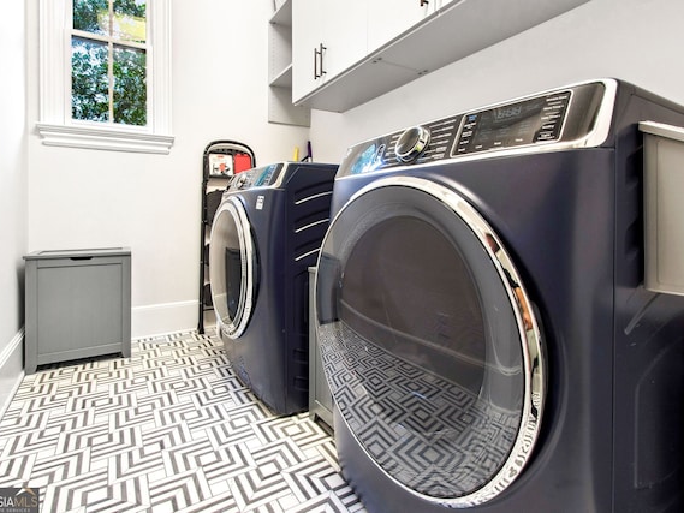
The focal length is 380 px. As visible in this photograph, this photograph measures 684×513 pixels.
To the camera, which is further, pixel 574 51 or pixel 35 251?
pixel 35 251

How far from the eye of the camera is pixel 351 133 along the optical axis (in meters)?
2.44

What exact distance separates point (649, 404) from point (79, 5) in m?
3.28

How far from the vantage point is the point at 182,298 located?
262 cm

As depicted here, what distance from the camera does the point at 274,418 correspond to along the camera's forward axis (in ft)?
4.94

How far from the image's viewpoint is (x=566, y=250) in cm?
52

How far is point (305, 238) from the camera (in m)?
1.47

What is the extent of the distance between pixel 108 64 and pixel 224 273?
1.72 metres

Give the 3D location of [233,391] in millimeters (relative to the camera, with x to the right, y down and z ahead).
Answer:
(-502, 625, 1748)

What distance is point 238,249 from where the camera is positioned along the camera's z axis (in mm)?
1639

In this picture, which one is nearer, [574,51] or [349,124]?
[574,51]

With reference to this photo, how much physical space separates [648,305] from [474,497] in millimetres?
430

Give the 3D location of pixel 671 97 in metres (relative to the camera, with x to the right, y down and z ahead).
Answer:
(0.92, -0.44, 1.04)

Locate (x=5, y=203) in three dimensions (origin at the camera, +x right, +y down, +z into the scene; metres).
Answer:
(-1.52, -0.24, 1.71)

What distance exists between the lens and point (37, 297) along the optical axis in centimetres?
192

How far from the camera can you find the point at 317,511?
102 centimetres

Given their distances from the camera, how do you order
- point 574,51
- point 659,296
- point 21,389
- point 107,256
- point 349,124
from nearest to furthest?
point 659,296 < point 574,51 < point 21,389 < point 107,256 < point 349,124

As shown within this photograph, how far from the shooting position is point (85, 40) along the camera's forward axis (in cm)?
237

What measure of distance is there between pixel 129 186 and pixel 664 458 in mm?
2748

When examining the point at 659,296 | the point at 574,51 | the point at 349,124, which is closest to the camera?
the point at 659,296

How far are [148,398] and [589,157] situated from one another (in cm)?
183

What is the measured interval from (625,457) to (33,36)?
311cm

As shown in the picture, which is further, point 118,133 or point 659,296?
point 118,133
